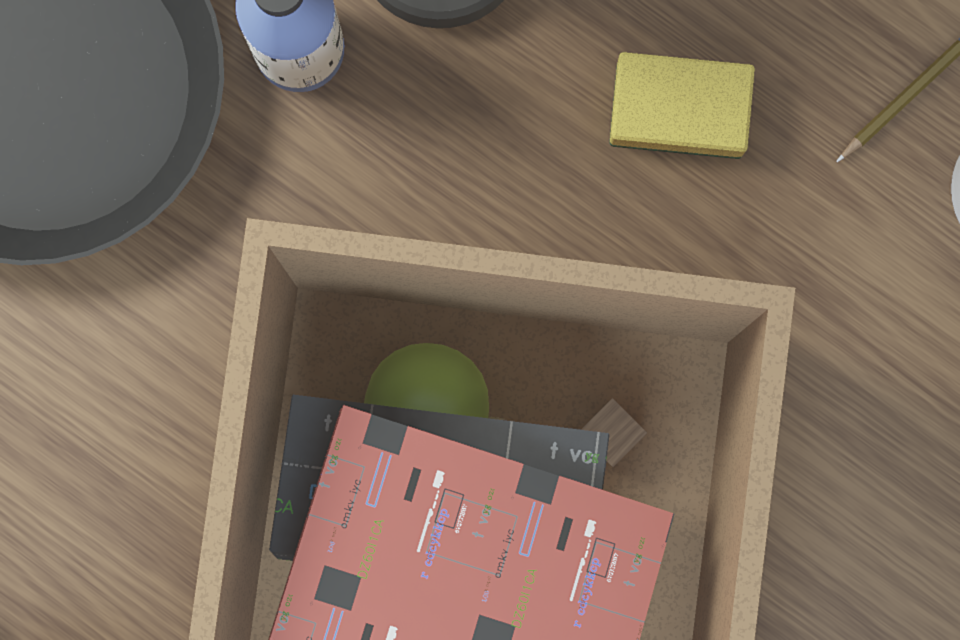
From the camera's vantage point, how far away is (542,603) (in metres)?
1.360

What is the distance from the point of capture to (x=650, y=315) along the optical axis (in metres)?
1.422

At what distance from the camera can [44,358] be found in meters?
1.529

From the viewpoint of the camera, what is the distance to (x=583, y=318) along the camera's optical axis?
1490 mm

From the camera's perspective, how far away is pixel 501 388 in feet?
5.001

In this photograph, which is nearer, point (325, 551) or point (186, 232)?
point (325, 551)

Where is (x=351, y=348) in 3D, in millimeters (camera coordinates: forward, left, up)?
(1527, 81, -18)

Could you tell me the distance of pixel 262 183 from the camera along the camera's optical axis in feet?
5.051

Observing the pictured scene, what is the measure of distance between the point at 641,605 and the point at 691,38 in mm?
388

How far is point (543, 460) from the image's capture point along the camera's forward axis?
139.5 cm

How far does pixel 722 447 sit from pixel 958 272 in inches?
7.86

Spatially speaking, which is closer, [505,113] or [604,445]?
[604,445]

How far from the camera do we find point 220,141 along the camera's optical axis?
1542mm

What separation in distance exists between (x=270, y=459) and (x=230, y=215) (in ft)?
0.531

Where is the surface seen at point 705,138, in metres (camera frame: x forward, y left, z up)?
(1.510, -0.141, 0.113)

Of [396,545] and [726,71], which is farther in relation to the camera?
[726,71]

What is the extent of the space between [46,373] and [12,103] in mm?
174
